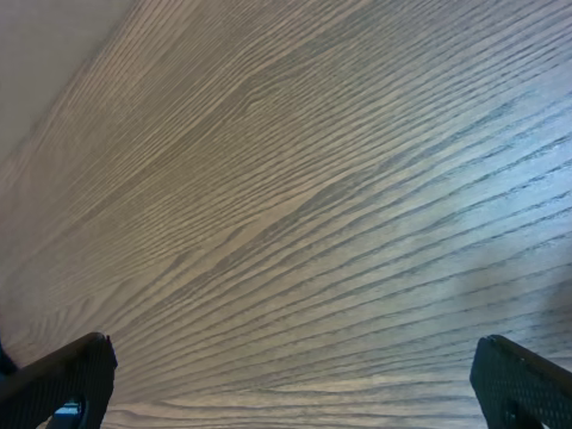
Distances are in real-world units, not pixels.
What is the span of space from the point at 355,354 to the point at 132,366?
0.255 meters

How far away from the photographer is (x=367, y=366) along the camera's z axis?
9.22 inches

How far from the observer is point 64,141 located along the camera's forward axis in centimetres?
47.8

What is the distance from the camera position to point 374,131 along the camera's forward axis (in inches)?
9.09

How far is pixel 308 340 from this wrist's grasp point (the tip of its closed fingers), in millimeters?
174

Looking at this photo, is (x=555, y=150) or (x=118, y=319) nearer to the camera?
(x=555, y=150)

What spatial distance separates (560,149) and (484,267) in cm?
6.6

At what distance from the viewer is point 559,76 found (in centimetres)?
17.5

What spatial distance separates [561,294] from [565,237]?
0.087ft

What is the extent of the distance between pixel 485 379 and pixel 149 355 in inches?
13.64

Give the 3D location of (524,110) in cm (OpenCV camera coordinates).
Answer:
(11.6, -5.0, 18.3)

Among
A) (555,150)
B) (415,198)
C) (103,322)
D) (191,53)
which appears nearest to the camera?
(555,150)

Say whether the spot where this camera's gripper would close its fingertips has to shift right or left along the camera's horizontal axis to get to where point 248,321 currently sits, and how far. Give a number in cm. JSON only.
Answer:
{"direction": "left", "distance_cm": 3.0}

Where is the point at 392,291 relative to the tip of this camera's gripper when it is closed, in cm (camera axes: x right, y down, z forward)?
(6.1, 1.0, 13.0)

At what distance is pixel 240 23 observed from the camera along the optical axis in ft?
0.976

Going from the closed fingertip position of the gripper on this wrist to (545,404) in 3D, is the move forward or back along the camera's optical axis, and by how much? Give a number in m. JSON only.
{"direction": "back", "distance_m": 0.026}

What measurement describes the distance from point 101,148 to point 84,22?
12.8 cm

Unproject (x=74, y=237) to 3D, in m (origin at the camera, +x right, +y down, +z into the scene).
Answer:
(-0.252, 0.028, 0.464)

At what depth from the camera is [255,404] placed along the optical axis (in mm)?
289

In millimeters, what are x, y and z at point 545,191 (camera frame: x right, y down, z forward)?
(122, -11, 178)

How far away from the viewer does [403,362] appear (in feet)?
0.724

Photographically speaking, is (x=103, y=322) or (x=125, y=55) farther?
(x=103, y=322)

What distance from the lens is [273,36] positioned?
0.278m

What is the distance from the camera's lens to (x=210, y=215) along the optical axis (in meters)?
0.318

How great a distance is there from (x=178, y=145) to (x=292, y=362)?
0.676 feet

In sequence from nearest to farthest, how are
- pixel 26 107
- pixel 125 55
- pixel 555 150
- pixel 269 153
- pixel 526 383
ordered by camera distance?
1. pixel 526 383
2. pixel 555 150
3. pixel 269 153
4. pixel 125 55
5. pixel 26 107
